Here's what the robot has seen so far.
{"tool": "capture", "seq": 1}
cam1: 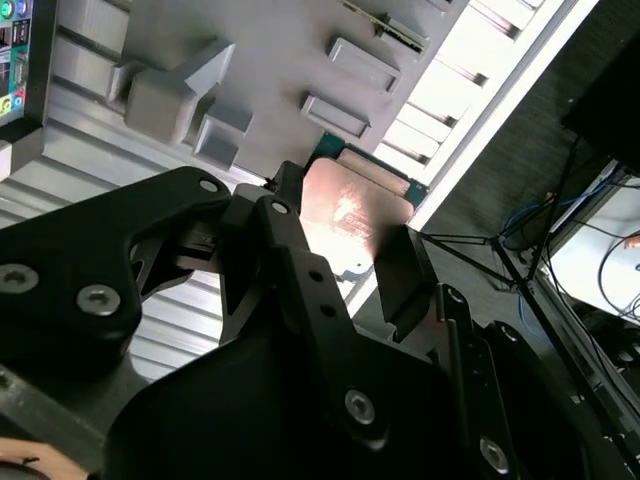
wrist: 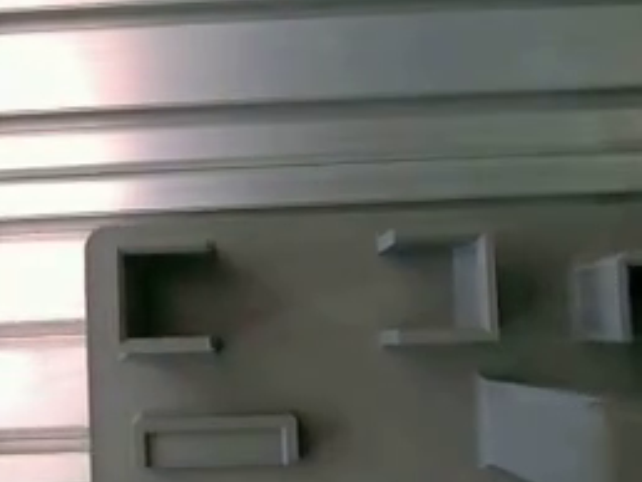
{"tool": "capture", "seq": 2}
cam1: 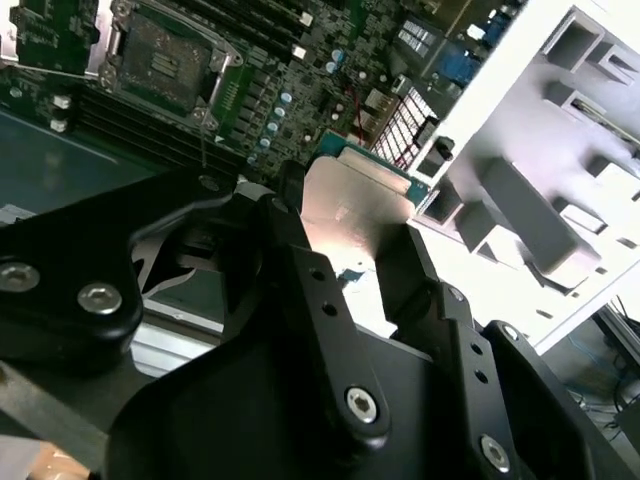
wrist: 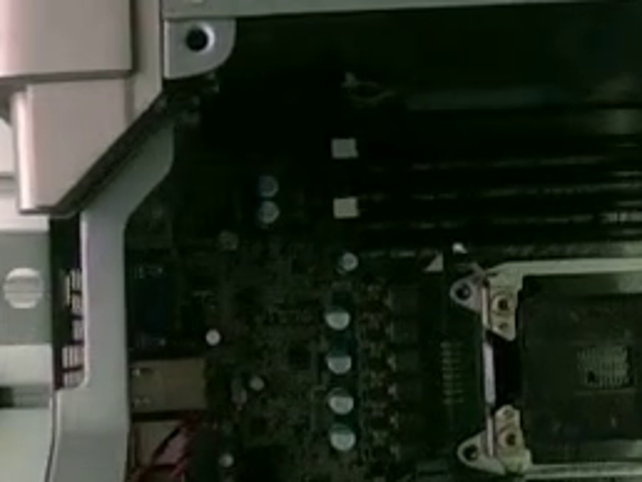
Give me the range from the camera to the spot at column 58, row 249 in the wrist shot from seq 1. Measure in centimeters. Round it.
36cm
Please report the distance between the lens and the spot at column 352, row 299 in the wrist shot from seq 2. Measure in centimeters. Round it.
35cm
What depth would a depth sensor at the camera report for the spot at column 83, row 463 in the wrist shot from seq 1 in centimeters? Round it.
36cm
